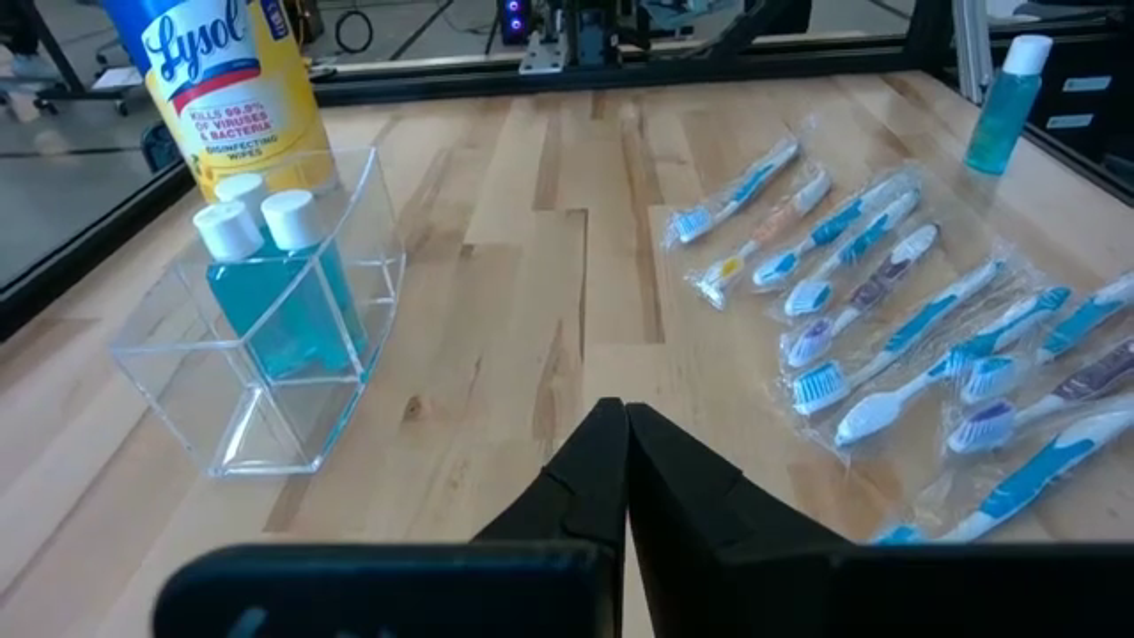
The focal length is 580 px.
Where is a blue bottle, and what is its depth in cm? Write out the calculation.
Location: (1014, 91)
Opposite edges: (989, 94), (1030, 111)
Apparent span = √((1030 - 989)² + (111 - 94)²) = 44 px
True span ≈ 3.0 cm
Distance = focal length × true span / apparent span = 580 × 3.0 / 44 = 39.5 cm
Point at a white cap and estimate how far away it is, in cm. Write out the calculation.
Location: (225, 229)
Opposite edges: (214, 204), (243, 258)
Apparent span = √((243 - 214)² + (258 - 204)²) = 61 px
True span ≈ 2.7 cm
Distance = focal length × true span / apparent span = 580 × 2.7 / 61 = 25.7 cm
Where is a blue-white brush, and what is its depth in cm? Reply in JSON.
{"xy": [821, 387], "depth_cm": 26.2}
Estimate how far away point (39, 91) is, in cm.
347.4
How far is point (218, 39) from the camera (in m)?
0.378
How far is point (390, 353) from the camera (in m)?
0.320
